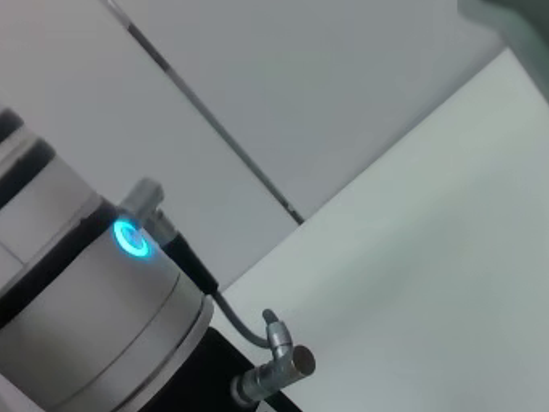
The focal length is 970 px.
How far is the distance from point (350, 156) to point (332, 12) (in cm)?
12.0

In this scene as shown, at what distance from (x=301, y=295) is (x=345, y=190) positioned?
121 mm

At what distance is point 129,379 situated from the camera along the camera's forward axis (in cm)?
30.9

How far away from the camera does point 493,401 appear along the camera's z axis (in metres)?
0.495

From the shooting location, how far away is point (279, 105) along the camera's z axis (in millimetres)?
777

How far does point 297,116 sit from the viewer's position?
0.784 metres

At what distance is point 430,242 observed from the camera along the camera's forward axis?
654 millimetres

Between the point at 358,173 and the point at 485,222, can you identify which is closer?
the point at 485,222

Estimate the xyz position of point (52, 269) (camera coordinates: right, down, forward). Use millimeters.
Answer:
(-66, 19, 298)

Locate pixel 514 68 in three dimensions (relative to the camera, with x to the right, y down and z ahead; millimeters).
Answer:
(189, -109, 763)

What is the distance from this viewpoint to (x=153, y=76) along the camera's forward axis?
74.3cm

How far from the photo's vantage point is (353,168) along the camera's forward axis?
0.812 meters

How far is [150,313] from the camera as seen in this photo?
31.2 centimetres

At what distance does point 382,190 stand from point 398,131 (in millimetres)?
76

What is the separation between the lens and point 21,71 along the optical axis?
718 mm

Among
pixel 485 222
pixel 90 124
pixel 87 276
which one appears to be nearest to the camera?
pixel 87 276

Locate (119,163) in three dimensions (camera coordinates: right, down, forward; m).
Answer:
(-0.117, -0.032, 0.759)

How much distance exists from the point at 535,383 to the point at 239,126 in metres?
0.364

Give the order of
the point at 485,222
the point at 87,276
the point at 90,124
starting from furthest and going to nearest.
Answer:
the point at 90,124 > the point at 485,222 > the point at 87,276

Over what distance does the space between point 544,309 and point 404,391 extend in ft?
0.307

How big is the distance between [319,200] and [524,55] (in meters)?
0.465

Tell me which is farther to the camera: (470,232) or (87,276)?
(470,232)

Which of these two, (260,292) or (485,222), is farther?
(260,292)
